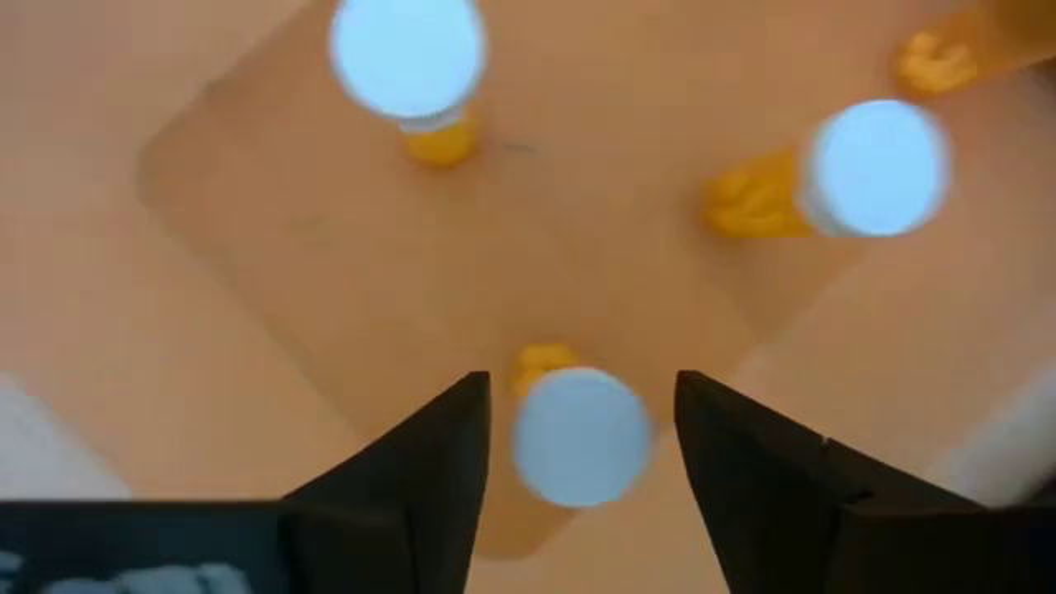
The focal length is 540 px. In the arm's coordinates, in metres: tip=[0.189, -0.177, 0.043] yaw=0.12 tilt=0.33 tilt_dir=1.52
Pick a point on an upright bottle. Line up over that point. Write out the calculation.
Upright bottle: at (576, 433)
Where the gripper would land: (581, 390)
Gap right in the picture ≈ -0.003 m
Gap up in the picture ≈ -0.005 m
Picture right, in the arm's axes = (cos(yaw), sin(yaw)) = (cos(0.12), sin(0.12)) = (0.993, 0.120)
Picture up, in the arm's axes = (-sin(yaw), cos(yaw)) = (-0.120, 0.993)
Move = gap right · picture right + gap up · picture up = -0.003 · (0.993, 0.120) + (-0.005) · (-0.120, 0.993) = (-0.002, -0.005) m
New position = tip + move = (0.189, -0.177) + (-0.002, -0.005) = (0.187, -0.182) m
Distance to move = √((-0.002)² + (-0.005)²) = 0.005 m
Already lined up (within 0.02 m)? 0.005 < 0.02, so yes
